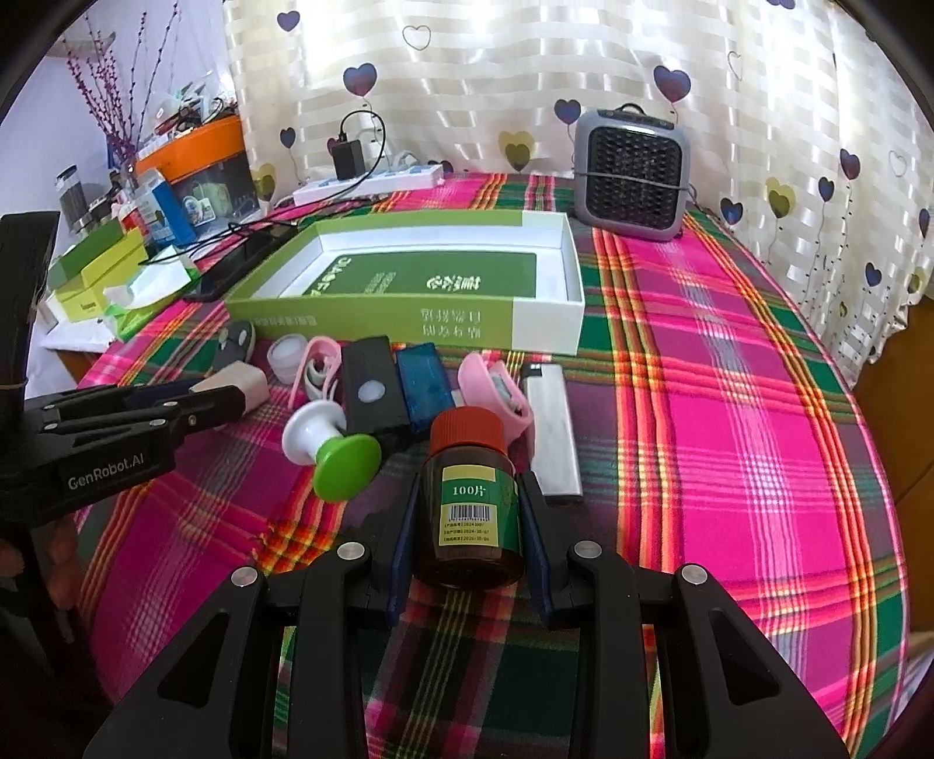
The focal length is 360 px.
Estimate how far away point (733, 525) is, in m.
0.117
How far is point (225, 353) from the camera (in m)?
0.206
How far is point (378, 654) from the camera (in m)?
0.099
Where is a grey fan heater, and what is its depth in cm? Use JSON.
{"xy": [630, 156], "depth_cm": 25.7}
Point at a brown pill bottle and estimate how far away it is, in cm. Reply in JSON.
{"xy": [468, 539], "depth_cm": 8.5}
